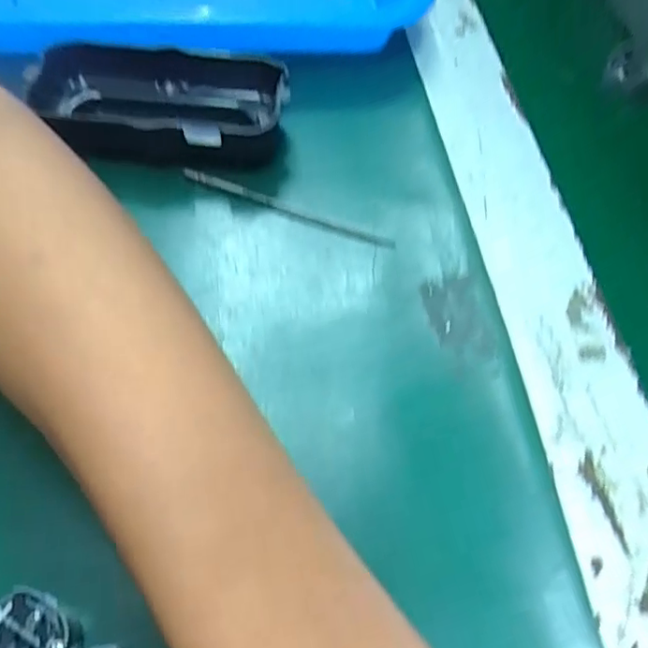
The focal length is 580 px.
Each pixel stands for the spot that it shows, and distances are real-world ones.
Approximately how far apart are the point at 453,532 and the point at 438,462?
23 millimetres

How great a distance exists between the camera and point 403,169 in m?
0.268

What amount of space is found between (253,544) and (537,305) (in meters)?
0.158

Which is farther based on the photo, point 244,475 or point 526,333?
point 526,333

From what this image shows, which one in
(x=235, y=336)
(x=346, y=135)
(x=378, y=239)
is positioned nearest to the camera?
(x=235, y=336)

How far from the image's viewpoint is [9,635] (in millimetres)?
160

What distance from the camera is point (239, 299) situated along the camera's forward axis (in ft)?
0.757

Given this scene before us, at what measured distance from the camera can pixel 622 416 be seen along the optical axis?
0.691 feet

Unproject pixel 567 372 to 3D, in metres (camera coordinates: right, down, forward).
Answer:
(0.092, 0.018, 0.220)

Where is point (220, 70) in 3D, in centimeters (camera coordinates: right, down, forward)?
(-4.9, -11.9, 27.5)

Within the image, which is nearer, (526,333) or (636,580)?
(636,580)

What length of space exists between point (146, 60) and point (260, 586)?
0.242 metres

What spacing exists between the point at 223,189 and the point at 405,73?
11.9 centimetres

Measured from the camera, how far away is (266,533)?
0.131 m

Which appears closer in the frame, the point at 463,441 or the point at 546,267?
the point at 463,441

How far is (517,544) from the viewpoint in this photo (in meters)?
0.185

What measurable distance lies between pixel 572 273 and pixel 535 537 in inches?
4.44

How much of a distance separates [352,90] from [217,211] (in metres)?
0.101

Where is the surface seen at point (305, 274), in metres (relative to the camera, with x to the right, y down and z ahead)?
(-0.007, -0.020, 0.237)

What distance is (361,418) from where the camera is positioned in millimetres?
203

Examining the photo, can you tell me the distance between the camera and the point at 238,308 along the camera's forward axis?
229 mm

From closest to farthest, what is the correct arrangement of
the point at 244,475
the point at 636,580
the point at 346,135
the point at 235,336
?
the point at 244,475
the point at 636,580
the point at 235,336
the point at 346,135

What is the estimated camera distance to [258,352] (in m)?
0.221
